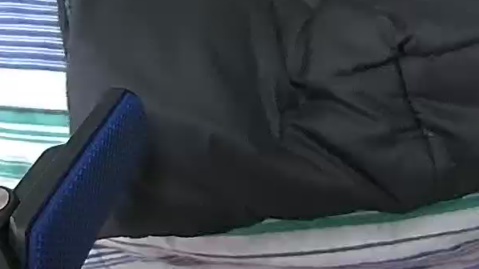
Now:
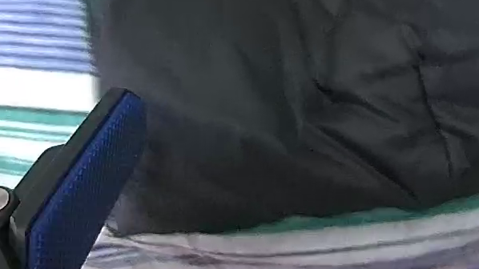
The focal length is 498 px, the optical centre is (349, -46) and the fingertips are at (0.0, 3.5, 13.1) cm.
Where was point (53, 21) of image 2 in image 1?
[29, 18]
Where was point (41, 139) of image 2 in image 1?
[20, 139]
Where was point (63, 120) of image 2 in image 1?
[39, 119]
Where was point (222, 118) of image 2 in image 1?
[192, 118]
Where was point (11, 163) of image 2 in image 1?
out of view
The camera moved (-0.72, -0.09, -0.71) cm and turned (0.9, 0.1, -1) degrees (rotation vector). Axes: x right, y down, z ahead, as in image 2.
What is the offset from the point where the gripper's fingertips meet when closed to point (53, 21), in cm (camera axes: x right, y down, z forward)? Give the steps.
In image 1: (29, 18)
Lens distortion: too large to triangulate
Depth by eye ≈ 16.7 cm
Right of the camera ≈ -11.5 cm
Down from the camera ≈ 2.6 cm
Offset = (right, down, depth) - fingertips = (-11.5, 2.6, 16.7) - (0.0, 3.5, 13.1) = (-11.5, -0.9, 3.6) cm
Would closing now pinch that exact spot? no
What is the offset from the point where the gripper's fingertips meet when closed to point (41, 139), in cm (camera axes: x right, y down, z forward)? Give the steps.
In image 1: (20, 139)
Lens distortion: too large to triangulate
Depth by eye ≈ 14.3 cm
Right of the camera ≈ -11.0 cm
Down from the camera ≈ 6.6 cm
Offset = (right, down, depth) - fingertips = (-11.0, 6.6, 14.3) - (0.0, 3.5, 13.1) = (-11.0, 3.1, 1.2) cm
Would closing now pinch that exact spot? no
